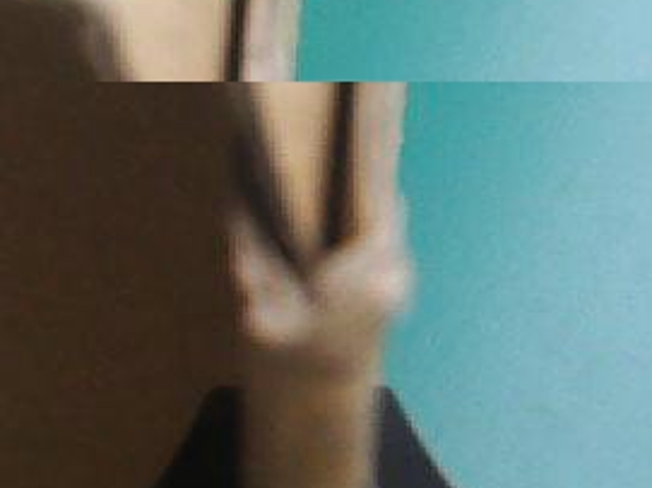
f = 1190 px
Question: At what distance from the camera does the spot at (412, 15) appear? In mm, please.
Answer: roughly 354 millimetres

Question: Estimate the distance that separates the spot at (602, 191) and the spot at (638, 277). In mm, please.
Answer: roughly 27 millimetres

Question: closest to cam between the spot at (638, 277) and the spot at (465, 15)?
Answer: the spot at (638, 277)

